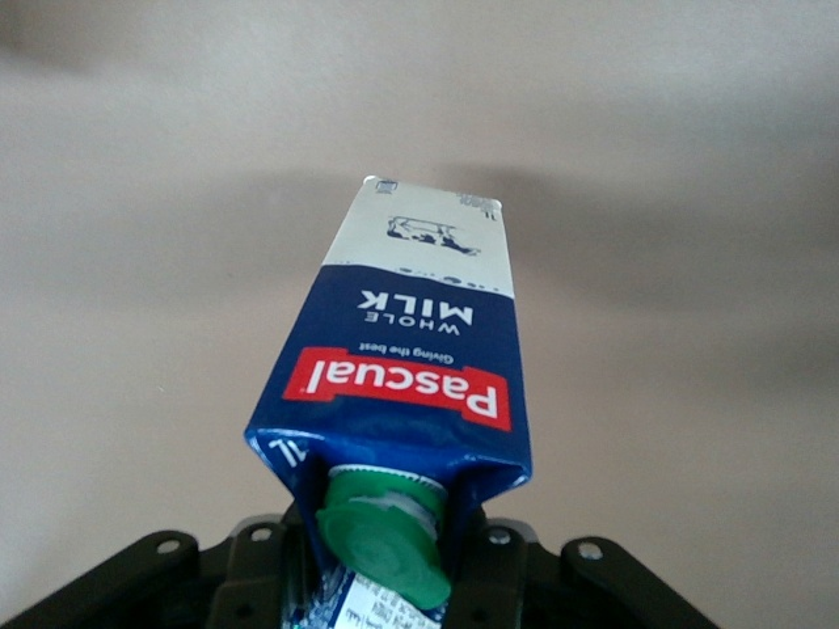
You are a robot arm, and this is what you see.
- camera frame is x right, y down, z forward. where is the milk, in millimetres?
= (-6, 8, 124)
